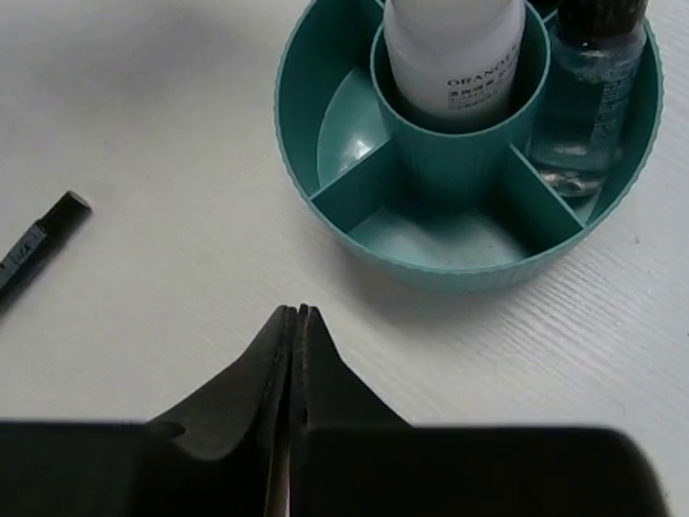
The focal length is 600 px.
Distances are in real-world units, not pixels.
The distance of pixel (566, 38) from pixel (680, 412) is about 183 millimetres.
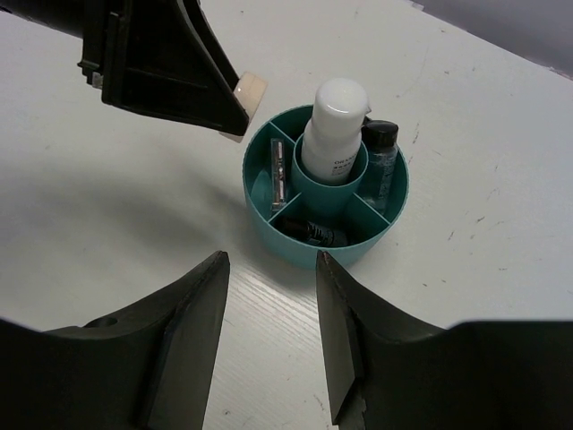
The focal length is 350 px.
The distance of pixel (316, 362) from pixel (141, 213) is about 243 millimetres.
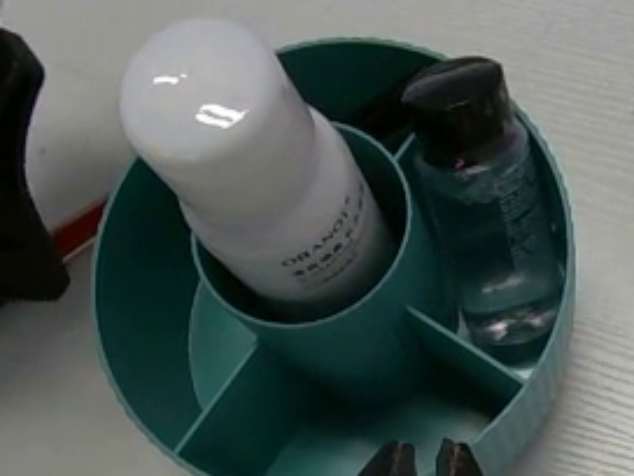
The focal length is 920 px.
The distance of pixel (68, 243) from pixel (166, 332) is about 96 millimetres.
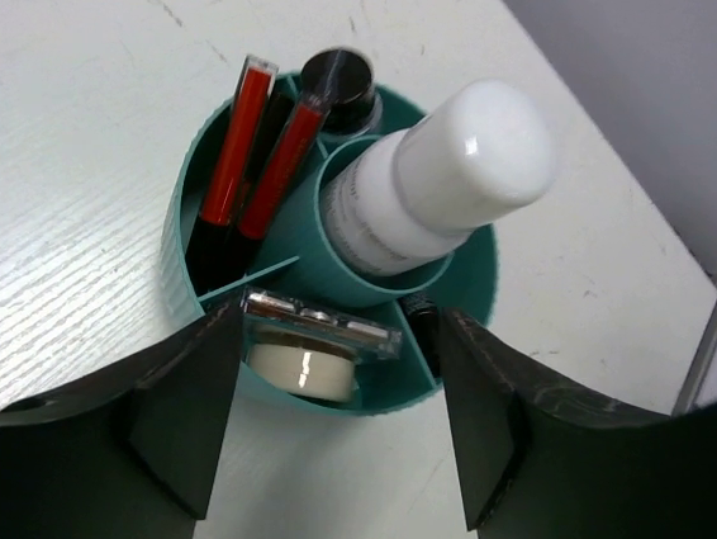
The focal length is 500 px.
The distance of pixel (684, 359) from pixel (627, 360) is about 80 millimetres.
